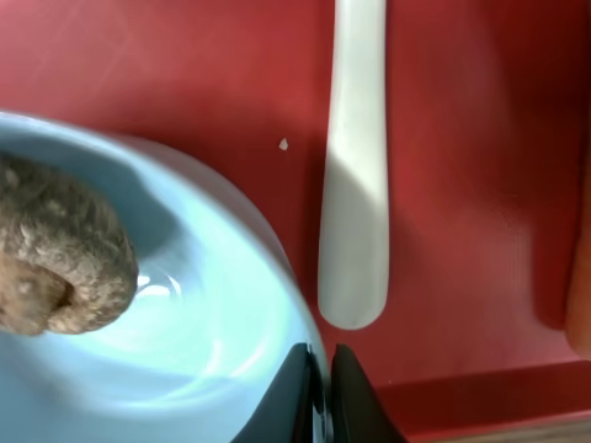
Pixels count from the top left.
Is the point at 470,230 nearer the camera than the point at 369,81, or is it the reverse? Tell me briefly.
The point at 369,81 is nearer.

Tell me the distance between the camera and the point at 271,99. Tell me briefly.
That's 10.6 centimetres.

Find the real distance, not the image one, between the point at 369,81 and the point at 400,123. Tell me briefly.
Close to 1.7 centimetres.

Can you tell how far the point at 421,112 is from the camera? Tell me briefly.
That's 10.9 centimetres.

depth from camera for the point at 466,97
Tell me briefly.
Estimated at 10.8 centimetres.

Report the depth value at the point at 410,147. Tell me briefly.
11.2 centimetres, roughly.

